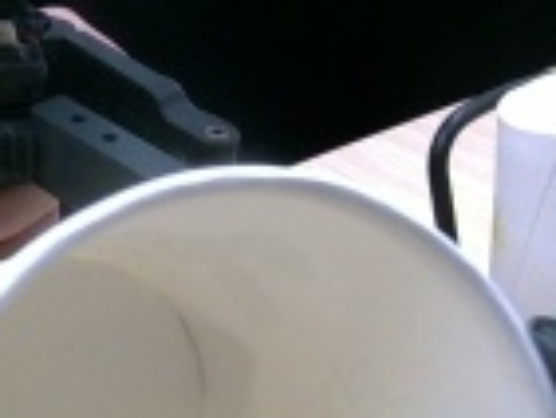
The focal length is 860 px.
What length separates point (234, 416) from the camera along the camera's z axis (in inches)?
5.23

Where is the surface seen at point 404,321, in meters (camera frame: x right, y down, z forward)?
(0.013, 0.012, 0.095)

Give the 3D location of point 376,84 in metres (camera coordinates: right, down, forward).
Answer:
(0.114, -0.149, 1.118)

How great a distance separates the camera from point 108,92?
199mm

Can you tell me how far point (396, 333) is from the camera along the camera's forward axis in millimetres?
96

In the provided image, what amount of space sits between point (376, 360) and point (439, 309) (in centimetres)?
1.1

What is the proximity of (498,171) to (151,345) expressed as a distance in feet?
0.505

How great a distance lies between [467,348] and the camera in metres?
0.092

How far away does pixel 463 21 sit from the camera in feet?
3.696

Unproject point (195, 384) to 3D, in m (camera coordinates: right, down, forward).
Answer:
(-0.014, 0.029, 0.138)

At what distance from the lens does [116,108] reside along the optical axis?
7.79 inches

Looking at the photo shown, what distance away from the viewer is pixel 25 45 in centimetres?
19.8

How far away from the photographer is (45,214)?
22.0cm

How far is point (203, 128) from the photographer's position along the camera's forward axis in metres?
0.187
